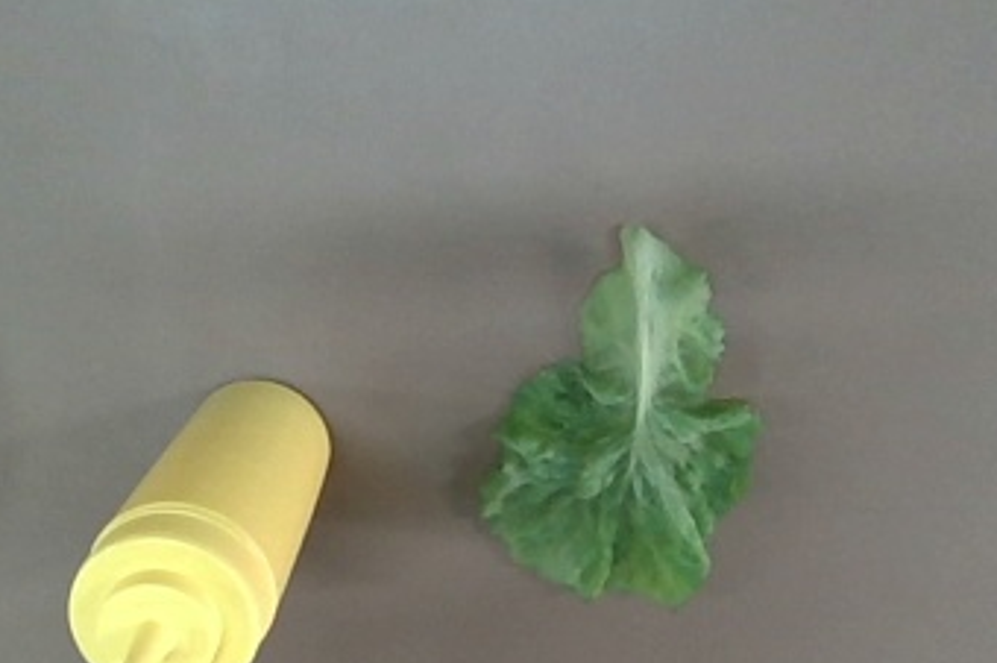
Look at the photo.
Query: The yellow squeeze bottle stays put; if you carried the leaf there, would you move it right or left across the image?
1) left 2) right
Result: 1
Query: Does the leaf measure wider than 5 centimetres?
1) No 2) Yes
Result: 2
